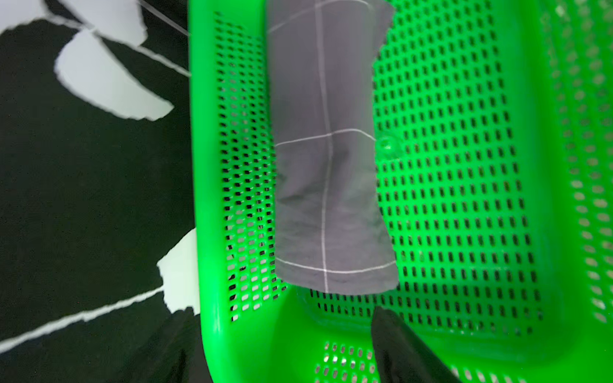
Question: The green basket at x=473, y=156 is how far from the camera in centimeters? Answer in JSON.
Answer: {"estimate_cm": 19.5}

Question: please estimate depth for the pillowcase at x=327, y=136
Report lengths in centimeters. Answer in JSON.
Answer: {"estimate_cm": 19.0}

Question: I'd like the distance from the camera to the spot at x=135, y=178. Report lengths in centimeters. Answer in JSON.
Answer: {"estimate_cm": 19.4}

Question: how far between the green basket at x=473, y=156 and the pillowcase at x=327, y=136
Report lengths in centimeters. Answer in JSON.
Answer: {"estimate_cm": 10.9}

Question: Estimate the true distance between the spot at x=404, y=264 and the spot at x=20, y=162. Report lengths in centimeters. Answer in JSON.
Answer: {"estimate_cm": 27.3}

